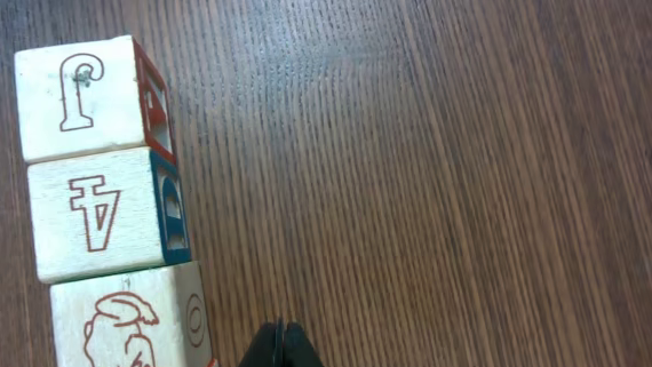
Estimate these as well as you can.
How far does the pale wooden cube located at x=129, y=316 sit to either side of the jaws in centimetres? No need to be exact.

3cm left

